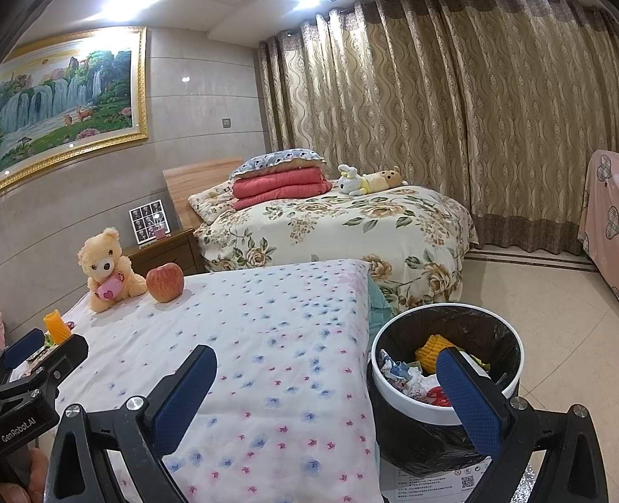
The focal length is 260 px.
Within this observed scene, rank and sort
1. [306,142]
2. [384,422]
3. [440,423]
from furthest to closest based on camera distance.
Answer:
[306,142]
[384,422]
[440,423]

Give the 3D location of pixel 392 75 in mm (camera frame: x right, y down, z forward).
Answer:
(624, -1418, 1673)

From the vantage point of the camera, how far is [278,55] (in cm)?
211.6

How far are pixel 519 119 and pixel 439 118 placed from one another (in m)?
0.630

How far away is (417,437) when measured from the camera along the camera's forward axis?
21.8cm

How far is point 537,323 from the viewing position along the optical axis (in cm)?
79.8

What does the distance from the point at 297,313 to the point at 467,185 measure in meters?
1.827

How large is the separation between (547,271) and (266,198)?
1.858 metres

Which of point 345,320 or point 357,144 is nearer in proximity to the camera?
point 345,320

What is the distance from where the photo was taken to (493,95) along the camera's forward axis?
1.276m

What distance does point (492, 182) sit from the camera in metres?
1.525

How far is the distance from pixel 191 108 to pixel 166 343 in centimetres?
212.1

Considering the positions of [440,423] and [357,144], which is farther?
[357,144]

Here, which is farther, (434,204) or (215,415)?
(434,204)

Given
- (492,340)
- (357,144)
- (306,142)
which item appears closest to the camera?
(492,340)

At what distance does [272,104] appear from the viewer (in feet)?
7.686

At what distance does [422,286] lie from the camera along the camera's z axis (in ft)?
2.775

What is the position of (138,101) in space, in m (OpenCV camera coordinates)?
(-1.274, -1.132, 1.394)

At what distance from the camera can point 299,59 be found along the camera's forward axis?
6.653 feet

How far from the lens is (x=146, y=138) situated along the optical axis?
152.4 centimetres

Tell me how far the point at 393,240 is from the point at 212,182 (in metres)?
1.556

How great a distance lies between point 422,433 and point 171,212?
1.948 m

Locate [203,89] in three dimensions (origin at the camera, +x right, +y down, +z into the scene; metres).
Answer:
(-0.945, -1.446, 1.859)
